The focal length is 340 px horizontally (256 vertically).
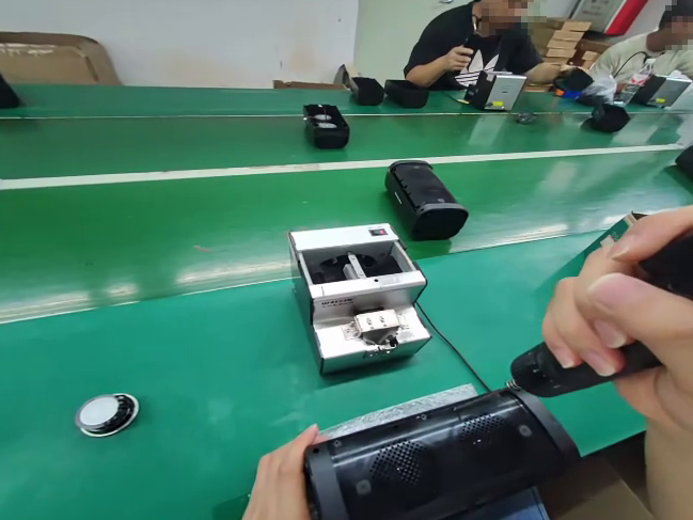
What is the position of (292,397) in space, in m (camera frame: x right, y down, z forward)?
(-0.061, 0.209, 0.383)

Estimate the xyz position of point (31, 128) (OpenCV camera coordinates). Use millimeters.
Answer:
(-880, -489, 1000)

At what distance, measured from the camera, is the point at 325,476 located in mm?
249

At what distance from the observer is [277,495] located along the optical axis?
0.264 m

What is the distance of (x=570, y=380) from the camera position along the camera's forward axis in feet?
0.539

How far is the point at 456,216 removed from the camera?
58.0 centimetres

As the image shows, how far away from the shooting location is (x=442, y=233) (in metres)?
0.610

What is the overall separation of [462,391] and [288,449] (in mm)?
219

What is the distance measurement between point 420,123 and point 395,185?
0.976m

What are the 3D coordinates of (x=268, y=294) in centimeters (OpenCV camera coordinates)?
(-11.6, 6.7, 50.4)

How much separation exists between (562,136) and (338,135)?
1.142 meters

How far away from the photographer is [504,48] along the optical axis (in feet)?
5.080

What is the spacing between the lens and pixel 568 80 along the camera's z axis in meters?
1.202

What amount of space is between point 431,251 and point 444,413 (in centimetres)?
39.8

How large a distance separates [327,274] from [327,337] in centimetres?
10.9

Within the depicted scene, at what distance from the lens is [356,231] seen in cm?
40.3

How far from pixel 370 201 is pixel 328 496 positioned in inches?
24.39

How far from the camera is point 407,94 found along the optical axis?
1.248 metres
